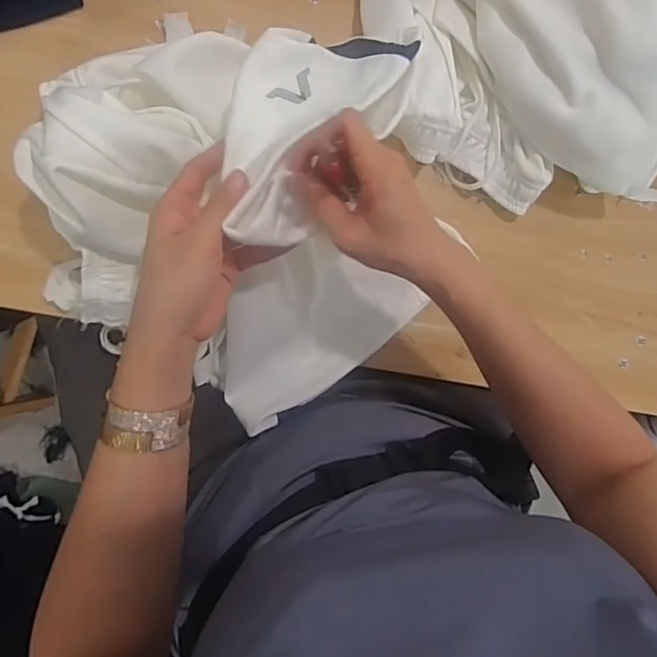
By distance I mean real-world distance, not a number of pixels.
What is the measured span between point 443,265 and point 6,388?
985mm

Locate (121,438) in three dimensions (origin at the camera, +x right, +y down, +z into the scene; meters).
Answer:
(-0.119, 0.059, 0.336)

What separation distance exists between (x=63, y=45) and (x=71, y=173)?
203mm

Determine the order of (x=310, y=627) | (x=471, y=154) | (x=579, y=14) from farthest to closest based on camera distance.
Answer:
(x=471, y=154) > (x=579, y=14) > (x=310, y=627)

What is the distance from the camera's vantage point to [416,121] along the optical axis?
1.368 ft

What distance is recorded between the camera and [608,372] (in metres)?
0.55

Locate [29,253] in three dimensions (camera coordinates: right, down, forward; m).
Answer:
(-0.262, -0.072, 0.479)

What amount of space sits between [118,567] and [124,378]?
105mm

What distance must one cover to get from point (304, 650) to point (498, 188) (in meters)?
0.41

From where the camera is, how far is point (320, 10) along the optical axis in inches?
18.58

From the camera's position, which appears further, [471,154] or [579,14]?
[471,154]

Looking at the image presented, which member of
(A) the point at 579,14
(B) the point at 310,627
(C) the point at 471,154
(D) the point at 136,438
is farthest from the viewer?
(C) the point at 471,154

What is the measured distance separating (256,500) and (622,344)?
396 mm

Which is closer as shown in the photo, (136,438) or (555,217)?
(136,438)

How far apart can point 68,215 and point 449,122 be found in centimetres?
30.6

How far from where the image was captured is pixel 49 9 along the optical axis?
442mm

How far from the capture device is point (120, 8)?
452mm

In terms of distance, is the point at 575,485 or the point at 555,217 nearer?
the point at 575,485

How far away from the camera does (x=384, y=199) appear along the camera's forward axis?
0.31 metres

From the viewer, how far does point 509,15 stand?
0.40 meters

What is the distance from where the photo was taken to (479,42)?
424 mm

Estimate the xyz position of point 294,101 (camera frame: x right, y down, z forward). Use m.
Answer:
(-0.025, -0.176, 0.378)

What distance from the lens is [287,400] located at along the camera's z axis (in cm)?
47.7
